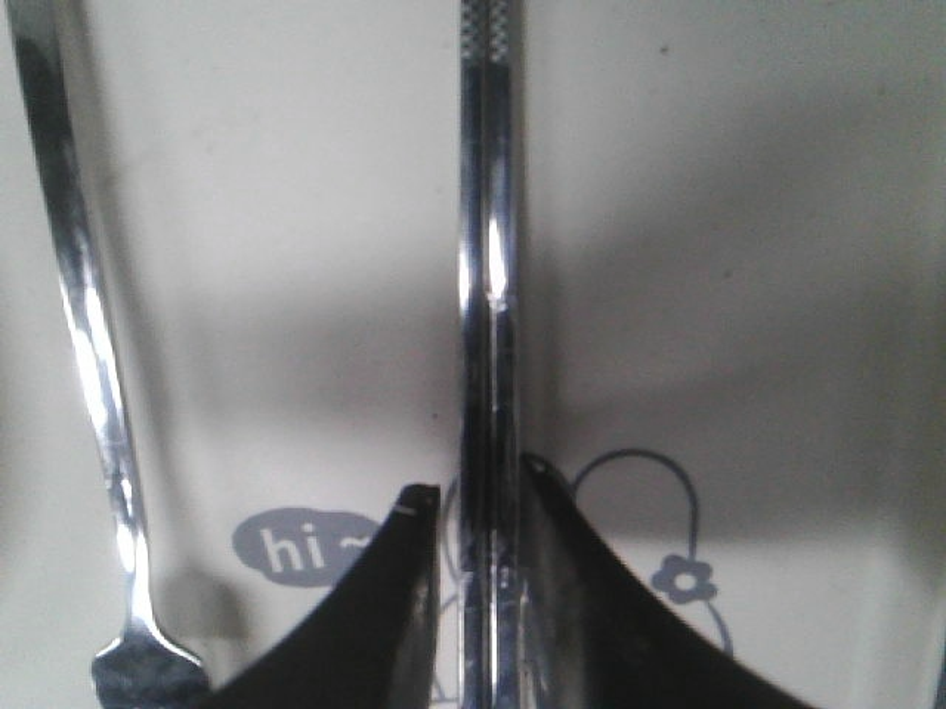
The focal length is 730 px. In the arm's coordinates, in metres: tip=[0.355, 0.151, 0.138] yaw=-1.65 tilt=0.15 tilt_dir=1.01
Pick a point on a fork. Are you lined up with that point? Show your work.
Fork: pixel (142, 671)
Going straight down, the gripper lands at: (497, 489)
Offset right in the picture ~ -0.067 m
Offset up in the picture ~ -0.033 m
Picture right, in the arm's axes = (cos(yaw), sin(yaw)) = (cos(-1.65), sin(-1.65)) = (-0.079, -0.997)
Picture up, in the arm's axes = (-sin(yaw), cos(yaw)) = (0.997, -0.079)
Move = offset right * picture right + offset up * picture up = -0.067 * (-0.079, -0.997) + (-0.033) * (0.997, -0.079) = (-0.028, 0.069) m
New position = tip + move = (0.355, 0.151) + (-0.028, 0.069) = (0.327, 0.220) m
Distance to move = sqrt((-0.028)**2 + 0.069**2) = 0.074 m
Lined up (within 0.02 m)? 0.074 >= 0.02, so no
